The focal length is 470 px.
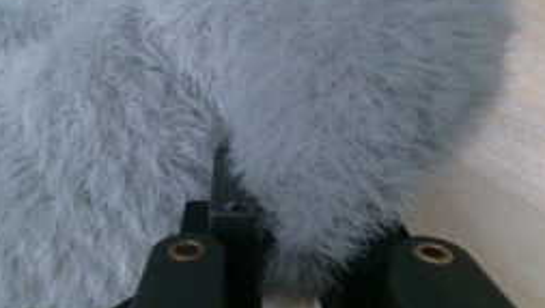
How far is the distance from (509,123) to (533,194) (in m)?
0.02

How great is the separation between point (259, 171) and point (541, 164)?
7.5cm

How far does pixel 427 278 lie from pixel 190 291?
32mm

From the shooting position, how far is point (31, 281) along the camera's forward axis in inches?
4.19

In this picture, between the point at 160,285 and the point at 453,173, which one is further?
the point at 453,173

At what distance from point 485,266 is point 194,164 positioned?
74mm

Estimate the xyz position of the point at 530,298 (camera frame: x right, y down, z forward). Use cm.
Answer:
(6.0, 3.3, 11.4)

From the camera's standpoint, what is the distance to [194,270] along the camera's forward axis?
0.07m

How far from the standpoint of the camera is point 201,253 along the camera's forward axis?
0.07 meters

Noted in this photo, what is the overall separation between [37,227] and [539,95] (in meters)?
0.13

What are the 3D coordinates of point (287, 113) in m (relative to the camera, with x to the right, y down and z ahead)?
(0.003, -0.008, 0.090)

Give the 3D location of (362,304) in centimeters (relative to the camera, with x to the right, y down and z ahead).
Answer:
(1.4, 2.4, 7.7)

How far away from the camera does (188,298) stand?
6.0 cm

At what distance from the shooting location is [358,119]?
86 millimetres

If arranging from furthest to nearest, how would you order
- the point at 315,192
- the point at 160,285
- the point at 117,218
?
the point at 117,218, the point at 315,192, the point at 160,285

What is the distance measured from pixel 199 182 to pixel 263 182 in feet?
0.07

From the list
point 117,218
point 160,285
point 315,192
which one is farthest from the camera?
point 117,218

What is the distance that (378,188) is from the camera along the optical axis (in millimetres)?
83

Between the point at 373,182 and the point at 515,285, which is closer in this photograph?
the point at 373,182

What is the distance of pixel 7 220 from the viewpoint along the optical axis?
0.12m

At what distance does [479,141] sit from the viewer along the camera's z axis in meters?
0.12

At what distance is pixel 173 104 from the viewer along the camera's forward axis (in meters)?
0.11

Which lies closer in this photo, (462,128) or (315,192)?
(315,192)
